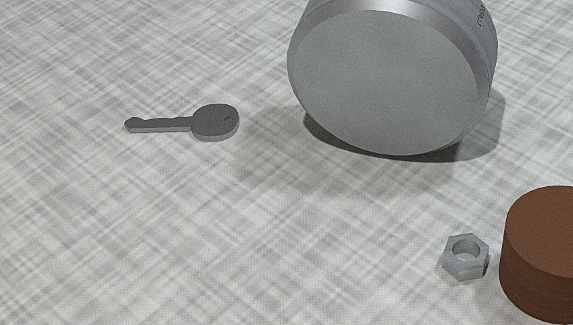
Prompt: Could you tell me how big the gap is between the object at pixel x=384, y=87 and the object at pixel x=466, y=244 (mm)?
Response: 43 millimetres

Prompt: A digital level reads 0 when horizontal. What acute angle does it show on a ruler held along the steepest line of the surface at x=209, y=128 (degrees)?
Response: 0 deg

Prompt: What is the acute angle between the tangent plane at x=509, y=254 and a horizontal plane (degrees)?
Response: 90 deg

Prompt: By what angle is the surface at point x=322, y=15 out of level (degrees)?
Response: 56 deg

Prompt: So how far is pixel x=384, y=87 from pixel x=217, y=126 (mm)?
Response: 90 millimetres

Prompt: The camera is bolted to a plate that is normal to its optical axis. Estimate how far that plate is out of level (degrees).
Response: 45 deg

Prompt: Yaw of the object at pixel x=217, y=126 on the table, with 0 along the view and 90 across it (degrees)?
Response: 82 deg

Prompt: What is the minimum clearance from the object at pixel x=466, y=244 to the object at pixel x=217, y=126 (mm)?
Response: 117 millimetres

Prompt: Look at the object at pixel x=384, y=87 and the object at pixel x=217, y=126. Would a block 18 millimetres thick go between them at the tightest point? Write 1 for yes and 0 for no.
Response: 1

